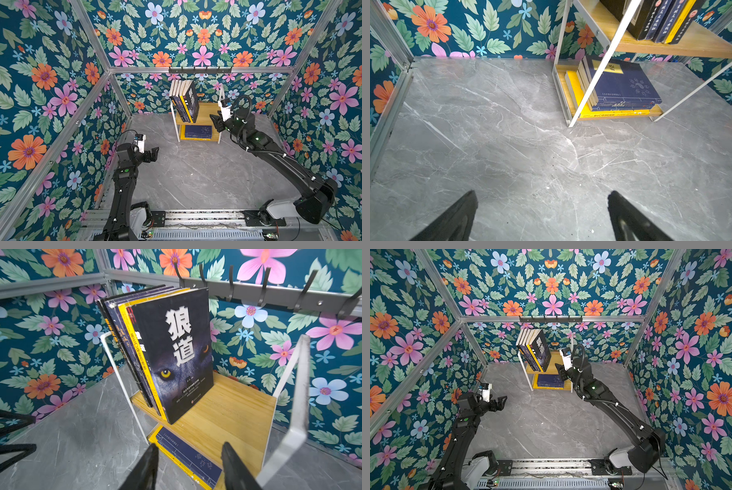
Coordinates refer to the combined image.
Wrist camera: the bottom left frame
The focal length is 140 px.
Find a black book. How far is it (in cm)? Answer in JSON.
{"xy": [174, 361], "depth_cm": 24.9}
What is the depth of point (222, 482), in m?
0.351
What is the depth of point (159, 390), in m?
0.242
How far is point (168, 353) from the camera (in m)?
0.236
